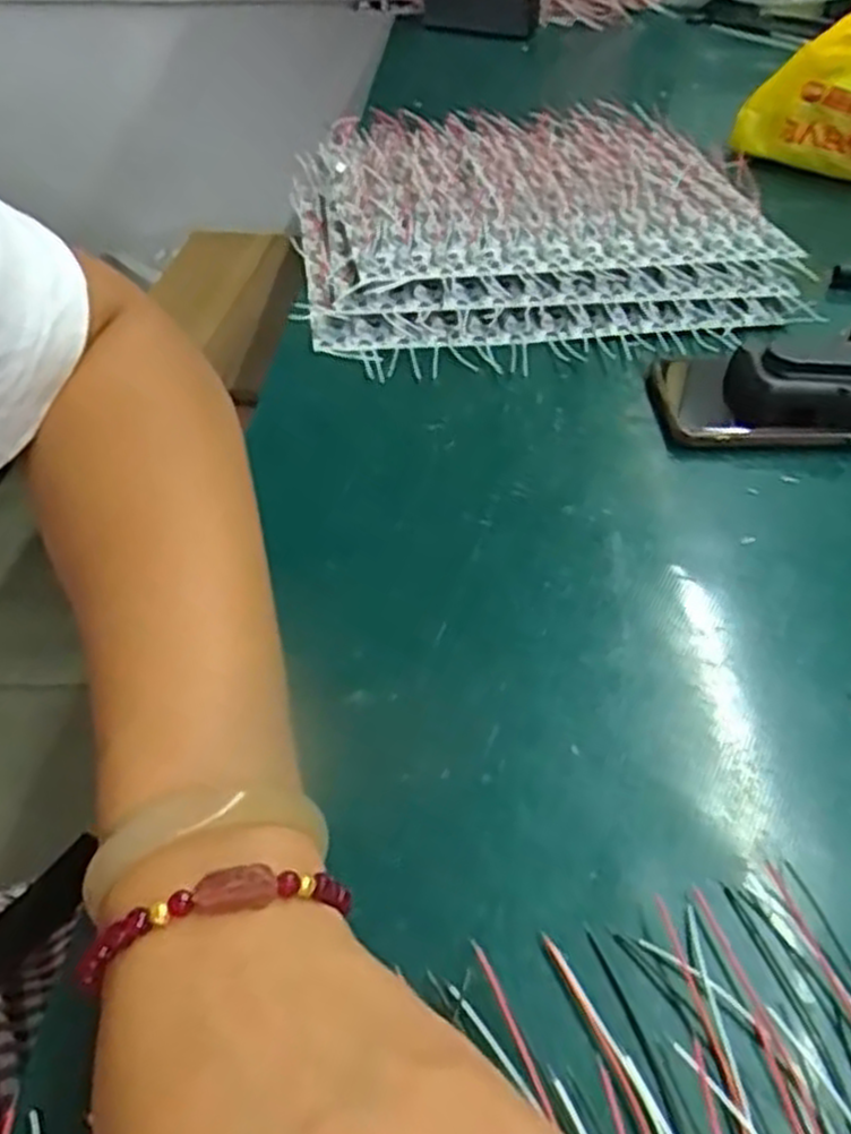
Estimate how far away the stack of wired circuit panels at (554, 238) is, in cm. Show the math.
Opposite edges: (303, 308), (807, 258)
Real size ≈ 36.7 cm
Apparent size = sqrt((807 - 303)^2 + (308 - 258)^2) = 506 px
Focal length ≈ 870 px
Depth = focal length * real size / apparent size = 870 * 36.7 / 506 = 63.1 cm
